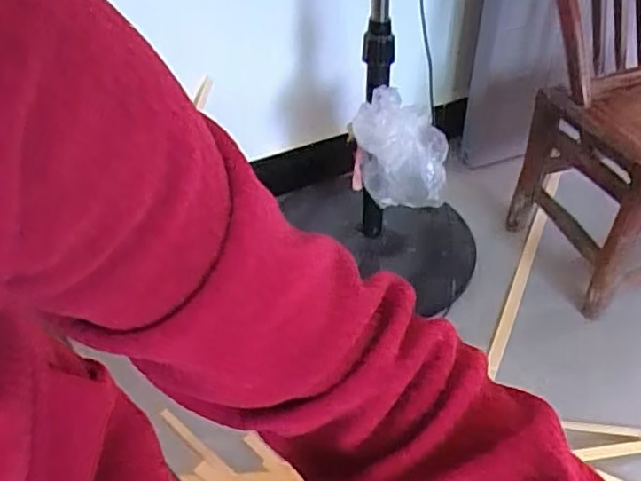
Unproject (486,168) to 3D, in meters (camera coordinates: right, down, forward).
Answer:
(0.370, -0.162, 1.420)

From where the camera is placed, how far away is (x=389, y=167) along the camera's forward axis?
36.53 inches

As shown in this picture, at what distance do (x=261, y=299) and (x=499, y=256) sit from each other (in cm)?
96.8

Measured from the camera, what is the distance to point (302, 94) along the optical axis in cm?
127.4

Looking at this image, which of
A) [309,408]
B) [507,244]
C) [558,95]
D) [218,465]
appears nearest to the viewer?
[309,408]

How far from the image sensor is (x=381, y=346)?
277 mm

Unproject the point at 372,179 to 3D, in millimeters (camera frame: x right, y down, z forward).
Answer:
(82, -94, 1009)

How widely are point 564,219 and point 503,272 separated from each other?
15.5 cm

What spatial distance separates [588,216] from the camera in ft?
3.745

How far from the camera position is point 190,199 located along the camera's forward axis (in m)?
0.225

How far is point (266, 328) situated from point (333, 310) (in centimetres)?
3.4

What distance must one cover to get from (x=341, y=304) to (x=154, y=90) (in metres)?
0.110

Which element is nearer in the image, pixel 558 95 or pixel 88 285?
pixel 88 285

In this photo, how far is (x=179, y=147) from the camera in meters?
0.217

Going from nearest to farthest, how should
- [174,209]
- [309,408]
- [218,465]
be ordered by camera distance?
[174,209] < [309,408] < [218,465]

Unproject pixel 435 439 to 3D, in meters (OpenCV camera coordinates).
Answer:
(0.048, 0.084, 0.269)

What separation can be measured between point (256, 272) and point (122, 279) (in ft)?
0.143

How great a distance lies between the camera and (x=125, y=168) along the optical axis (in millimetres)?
207

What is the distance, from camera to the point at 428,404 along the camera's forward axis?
279 mm

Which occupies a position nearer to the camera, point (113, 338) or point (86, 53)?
point (86, 53)

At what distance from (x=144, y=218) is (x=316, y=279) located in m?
0.076

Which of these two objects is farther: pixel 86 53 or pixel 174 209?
pixel 174 209

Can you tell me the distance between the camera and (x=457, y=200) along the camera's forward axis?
1.178 meters
